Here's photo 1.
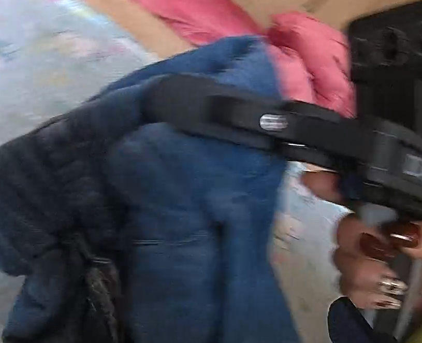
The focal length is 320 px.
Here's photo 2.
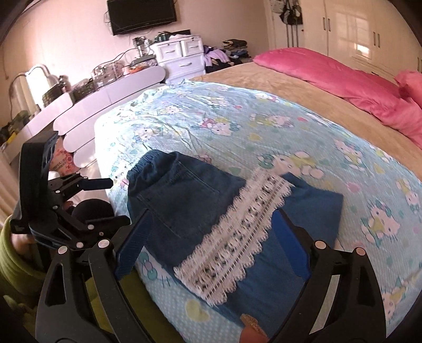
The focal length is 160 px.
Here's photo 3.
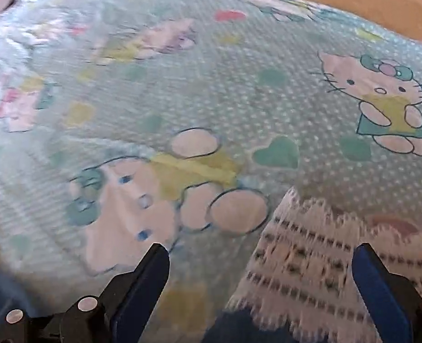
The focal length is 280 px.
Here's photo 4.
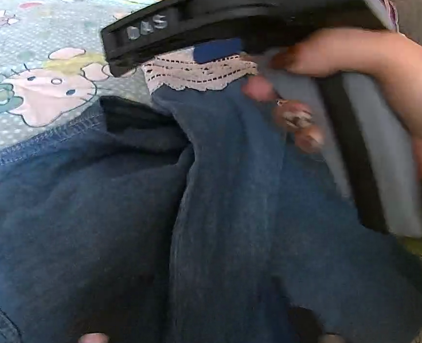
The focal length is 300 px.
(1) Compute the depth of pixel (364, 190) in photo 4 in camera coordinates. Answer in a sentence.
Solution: Judging by eye, pixel (364, 190) in photo 4 is 13.2 centimeters from the camera.
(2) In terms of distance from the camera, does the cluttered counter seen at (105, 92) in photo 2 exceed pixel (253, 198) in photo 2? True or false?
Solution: True.
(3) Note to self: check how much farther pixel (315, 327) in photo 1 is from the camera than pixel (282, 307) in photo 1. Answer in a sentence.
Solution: Measured from the camera, pixel (315, 327) in photo 1 sits behind pixel (282, 307) in photo 1 by 4.4 centimeters.
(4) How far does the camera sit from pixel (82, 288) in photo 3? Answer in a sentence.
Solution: The range from the camera to pixel (82, 288) in photo 3 is 14.7 centimeters.
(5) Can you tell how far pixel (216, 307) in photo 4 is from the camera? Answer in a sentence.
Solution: The distance from the camera to pixel (216, 307) in photo 4 is 12.0 centimeters.
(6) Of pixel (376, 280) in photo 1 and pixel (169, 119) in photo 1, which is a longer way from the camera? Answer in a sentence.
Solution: Between pixel (376, 280) in photo 1 and pixel (169, 119) in photo 1, the object deeper in the scene is pixel (376, 280) in photo 1.
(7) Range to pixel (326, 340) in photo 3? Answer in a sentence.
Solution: Looking through the camera, pixel (326, 340) in photo 3 is about 10.4 centimeters away.
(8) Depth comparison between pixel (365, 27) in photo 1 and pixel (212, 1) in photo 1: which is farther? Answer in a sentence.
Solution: Given pixel (365, 27) in photo 1 and pixel (212, 1) in photo 1, the farther one from the lens is pixel (212, 1) in photo 1.
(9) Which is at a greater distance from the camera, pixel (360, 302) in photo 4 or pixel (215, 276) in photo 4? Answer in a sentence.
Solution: Seen from the camera, of pixel (360, 302) in photo 4 and pixel (215, 276) in photo 4 the further one is pixel (360, 302) in photo 4.
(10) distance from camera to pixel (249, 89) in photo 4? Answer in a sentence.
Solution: Pixel (249, 89) in photo 4 has a depth from the camera of 15.8 centimeters.
